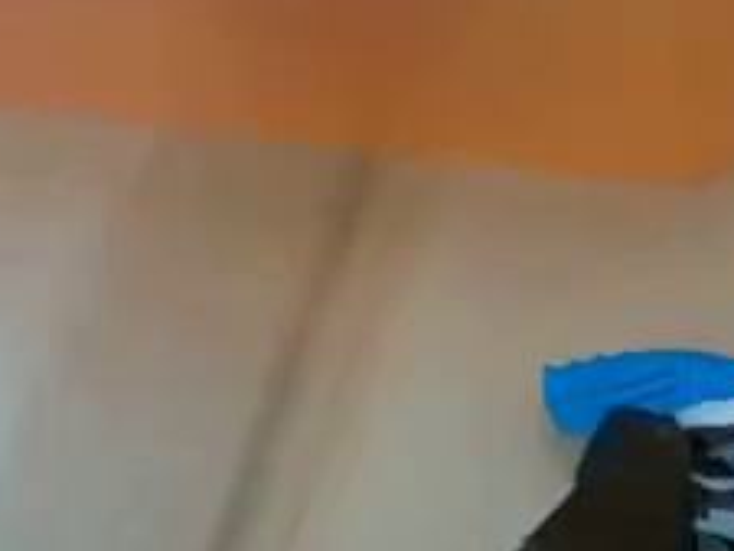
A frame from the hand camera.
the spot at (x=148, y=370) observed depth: 136 mm
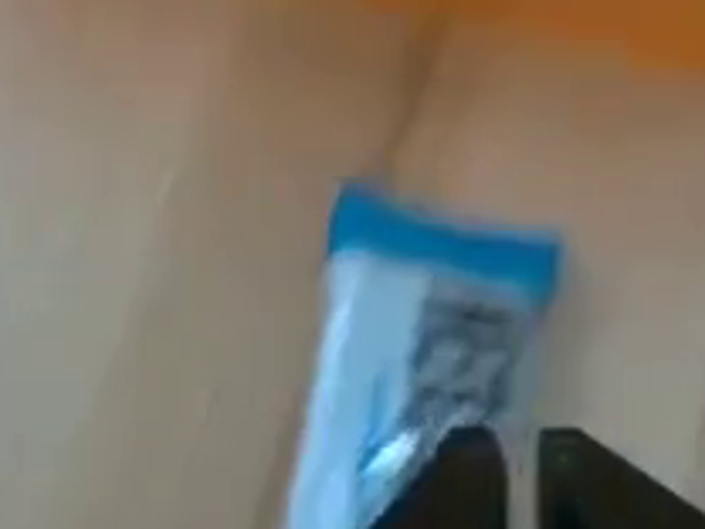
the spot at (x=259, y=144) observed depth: 178 mm
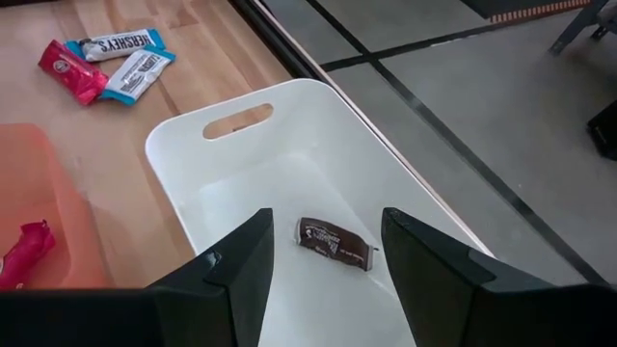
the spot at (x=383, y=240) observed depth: 108 mm
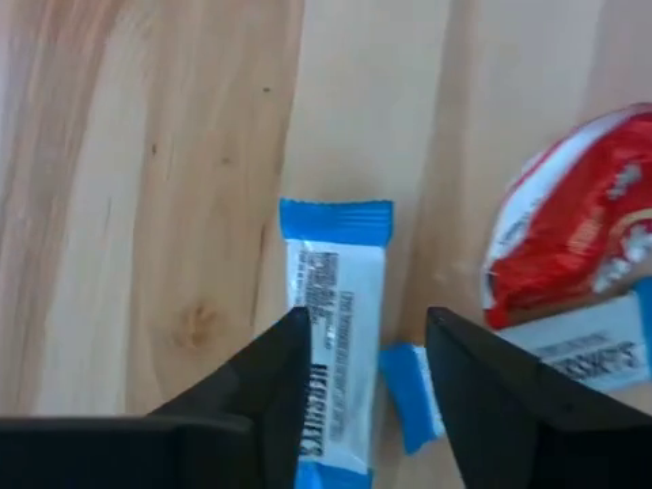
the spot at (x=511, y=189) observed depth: 138 mm
